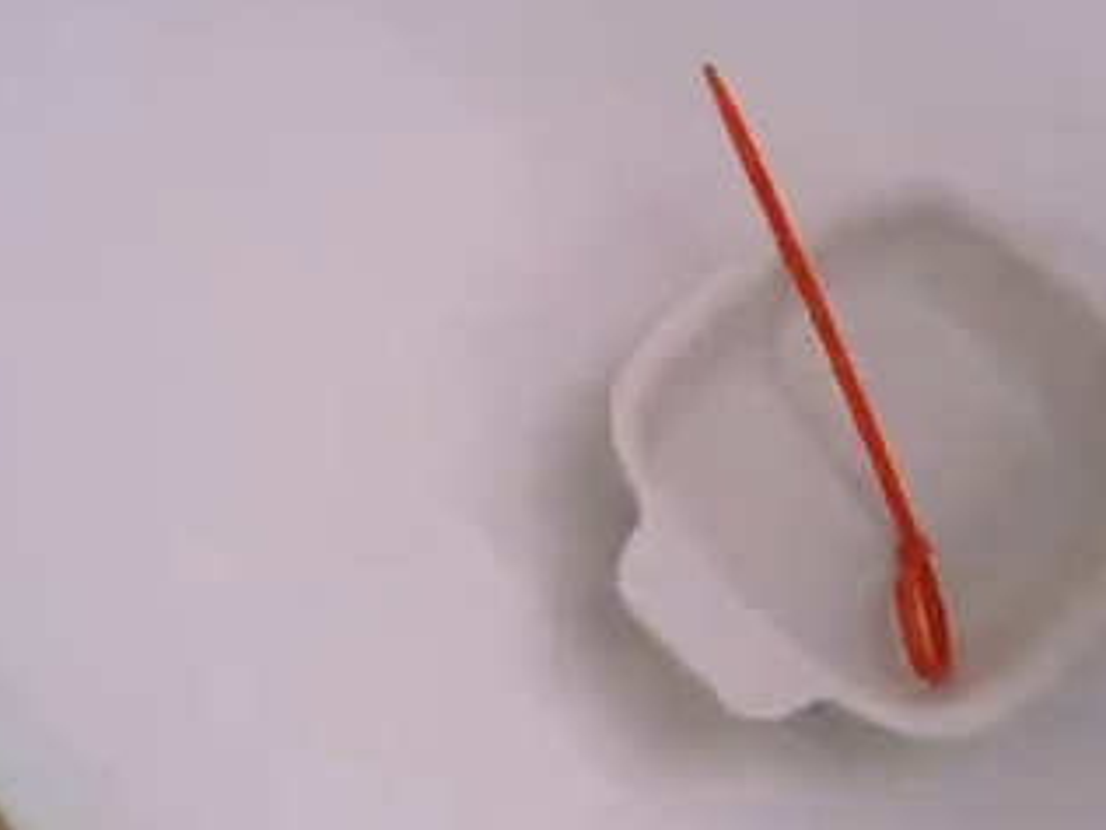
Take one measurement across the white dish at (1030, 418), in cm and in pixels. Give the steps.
Physical span ≈ 14.8 cm
Opposite edges: (699, 288), (1068, 657)
Span in the image = sqrt((1068 - 699)^2 + (657 - 288)^2) = 522 px
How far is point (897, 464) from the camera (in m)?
0.438
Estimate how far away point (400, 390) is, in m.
0.394
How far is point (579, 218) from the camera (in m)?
0.453
